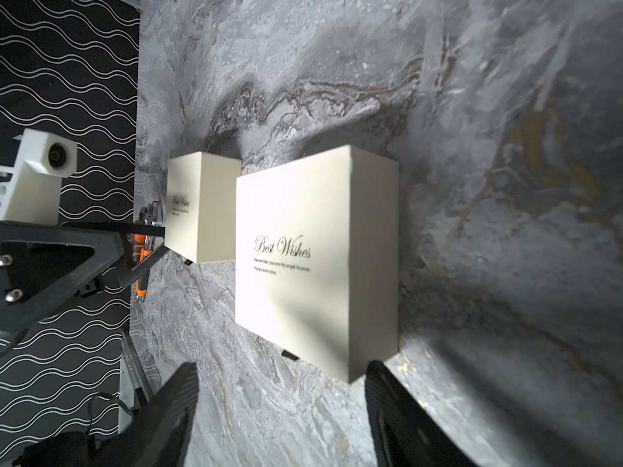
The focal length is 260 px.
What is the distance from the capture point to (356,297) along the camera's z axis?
9.7cm

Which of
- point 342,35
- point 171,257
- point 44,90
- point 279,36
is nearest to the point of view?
point 342,35

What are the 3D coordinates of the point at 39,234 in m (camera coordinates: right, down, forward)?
(-0.185, 0.001, 0.158)

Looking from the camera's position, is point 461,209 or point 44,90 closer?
point 461,209

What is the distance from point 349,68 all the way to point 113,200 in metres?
0.633

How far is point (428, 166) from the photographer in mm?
110

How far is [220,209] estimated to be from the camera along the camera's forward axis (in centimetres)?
20.2

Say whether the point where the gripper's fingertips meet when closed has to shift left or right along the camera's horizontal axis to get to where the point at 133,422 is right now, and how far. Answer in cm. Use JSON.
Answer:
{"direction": "left", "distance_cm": 3.4}

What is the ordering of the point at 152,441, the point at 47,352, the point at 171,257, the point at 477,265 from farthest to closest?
the point at 47,352
the point at 171,257
the point at 477,265
the point at 152,441

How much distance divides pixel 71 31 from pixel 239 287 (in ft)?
2.256

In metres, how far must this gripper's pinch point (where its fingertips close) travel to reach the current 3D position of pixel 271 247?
0.052

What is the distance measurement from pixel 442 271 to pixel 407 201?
30 millimetres

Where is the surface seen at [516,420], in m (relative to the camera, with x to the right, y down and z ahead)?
(0.065, 0.056, 0.092)

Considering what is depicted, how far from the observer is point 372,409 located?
0.093 meters

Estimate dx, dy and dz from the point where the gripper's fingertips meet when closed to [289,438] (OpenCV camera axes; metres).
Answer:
(-0.005, 0.074, 0.073)

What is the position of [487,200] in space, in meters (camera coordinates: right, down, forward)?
(0.060, -0.011, 0.097)

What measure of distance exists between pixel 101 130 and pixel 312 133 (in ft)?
1.997

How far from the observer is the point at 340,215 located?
0.318ft

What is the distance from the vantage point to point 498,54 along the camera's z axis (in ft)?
0.310

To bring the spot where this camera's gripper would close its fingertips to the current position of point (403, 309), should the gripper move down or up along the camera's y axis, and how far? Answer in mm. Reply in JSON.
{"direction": "up", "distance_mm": 19}

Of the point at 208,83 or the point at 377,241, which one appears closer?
the point at 377,241

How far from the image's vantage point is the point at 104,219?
0.545 metres

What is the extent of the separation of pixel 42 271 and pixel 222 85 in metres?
0.199

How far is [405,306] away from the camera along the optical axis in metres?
0.117

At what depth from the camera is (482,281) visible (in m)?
0.098

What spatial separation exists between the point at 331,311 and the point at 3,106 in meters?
0.696

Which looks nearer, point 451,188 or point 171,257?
point 451,188
